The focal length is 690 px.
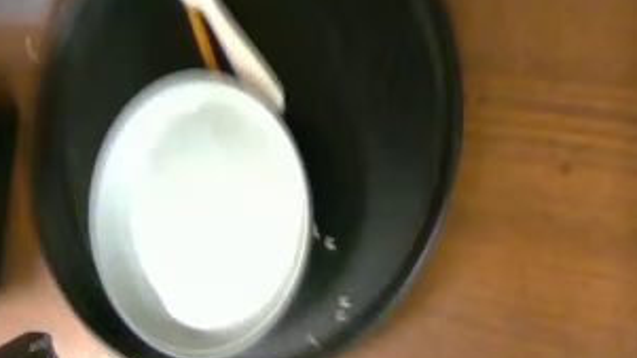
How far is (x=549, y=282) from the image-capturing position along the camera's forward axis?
1.234 ft

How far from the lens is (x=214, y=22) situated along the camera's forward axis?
48.6 centimetres

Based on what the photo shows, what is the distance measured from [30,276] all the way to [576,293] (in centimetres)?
42.3

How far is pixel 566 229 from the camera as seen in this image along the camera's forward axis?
14.67 inches

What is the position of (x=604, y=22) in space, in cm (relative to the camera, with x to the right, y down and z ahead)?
(16.0, -8.7, 36.6)

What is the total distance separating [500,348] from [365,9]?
0.222 metres

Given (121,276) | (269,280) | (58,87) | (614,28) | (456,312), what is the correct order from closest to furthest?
(614,28) < (456,312) < (269,280) < (121,276) < (58,87)

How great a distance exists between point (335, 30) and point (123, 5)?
7.53 inches

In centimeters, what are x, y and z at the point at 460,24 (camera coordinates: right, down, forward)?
(8.7, -9.4, 40.8)

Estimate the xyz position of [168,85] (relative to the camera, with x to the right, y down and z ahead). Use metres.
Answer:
(-0.104, -0.066, 0.486)

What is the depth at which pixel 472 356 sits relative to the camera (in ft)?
1.299

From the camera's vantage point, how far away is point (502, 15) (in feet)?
1.297

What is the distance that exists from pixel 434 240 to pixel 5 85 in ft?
1.345

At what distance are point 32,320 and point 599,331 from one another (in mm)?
431

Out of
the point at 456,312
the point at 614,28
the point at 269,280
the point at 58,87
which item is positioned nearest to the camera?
the point at 614,28

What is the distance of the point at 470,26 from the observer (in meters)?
0.405

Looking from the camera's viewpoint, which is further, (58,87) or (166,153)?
(58,87)

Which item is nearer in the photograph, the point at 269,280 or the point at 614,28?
the point at 614,28

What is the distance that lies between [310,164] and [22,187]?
27.4 centimetres

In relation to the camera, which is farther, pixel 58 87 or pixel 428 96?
pixel 58 87

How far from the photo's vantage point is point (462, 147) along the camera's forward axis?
1.324 feet

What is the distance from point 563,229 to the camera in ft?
1.224

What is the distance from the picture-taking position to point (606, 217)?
1.187 feet
